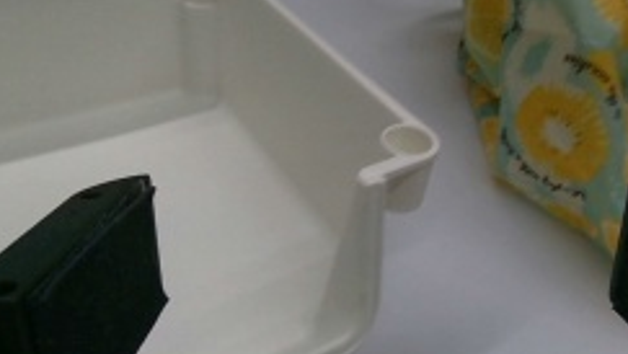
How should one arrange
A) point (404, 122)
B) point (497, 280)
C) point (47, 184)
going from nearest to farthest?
1. point (404, 122)
2. point (497, 280)
3. point (47, 184)

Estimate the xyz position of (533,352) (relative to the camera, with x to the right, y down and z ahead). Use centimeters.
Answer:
(8.9, 7.1, 21.8)

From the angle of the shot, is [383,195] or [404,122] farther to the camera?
[404,122]

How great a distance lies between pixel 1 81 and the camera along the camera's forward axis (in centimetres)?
28.1

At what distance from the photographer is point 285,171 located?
278 millimetres

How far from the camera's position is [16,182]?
273 millimetres

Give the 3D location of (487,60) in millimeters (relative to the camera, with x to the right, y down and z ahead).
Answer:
(92, -62, 295)

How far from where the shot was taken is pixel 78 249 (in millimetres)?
79

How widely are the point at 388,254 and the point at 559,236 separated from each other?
89 millimetres

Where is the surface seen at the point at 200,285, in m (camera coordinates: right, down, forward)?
(-0.046, 0.045, 0.233)

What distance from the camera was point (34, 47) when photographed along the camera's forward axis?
281 millimetres

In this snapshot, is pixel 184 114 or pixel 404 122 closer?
pixel 404 122

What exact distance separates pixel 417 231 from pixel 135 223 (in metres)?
0.189

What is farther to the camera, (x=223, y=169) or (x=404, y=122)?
(x=223, y=169)

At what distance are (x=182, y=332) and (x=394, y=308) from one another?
85 millimetres

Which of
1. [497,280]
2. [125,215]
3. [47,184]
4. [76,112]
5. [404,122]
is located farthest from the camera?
[76,112]

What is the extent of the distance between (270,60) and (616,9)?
0.489 feet

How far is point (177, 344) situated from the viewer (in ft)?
0.694

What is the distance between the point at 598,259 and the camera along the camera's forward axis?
25.8 centimetres

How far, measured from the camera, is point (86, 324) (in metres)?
0.079

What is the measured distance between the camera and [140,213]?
96 mm

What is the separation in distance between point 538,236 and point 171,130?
19.9 cm

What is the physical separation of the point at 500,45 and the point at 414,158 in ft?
0.462
